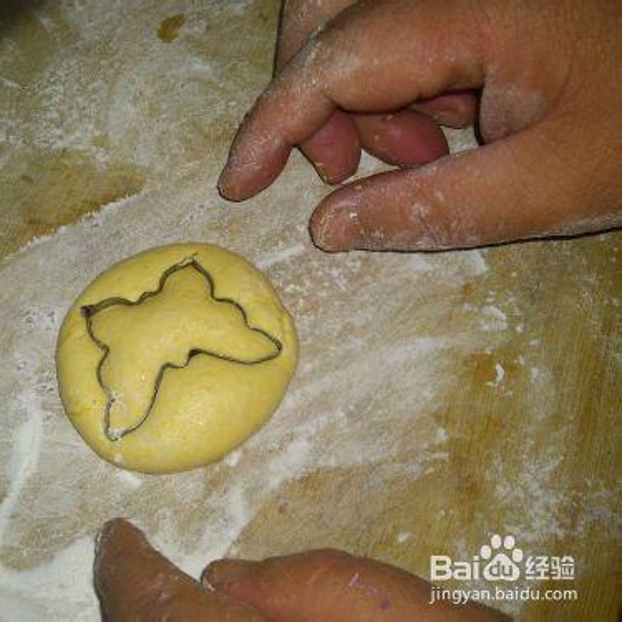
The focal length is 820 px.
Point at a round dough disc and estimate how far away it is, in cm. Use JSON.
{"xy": [174, 357], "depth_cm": 27.2}
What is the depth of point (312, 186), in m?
0.326
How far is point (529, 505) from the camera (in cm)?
28.3
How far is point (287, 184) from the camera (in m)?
0.326
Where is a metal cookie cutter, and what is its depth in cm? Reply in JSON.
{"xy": [165, 367], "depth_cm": 27.2}
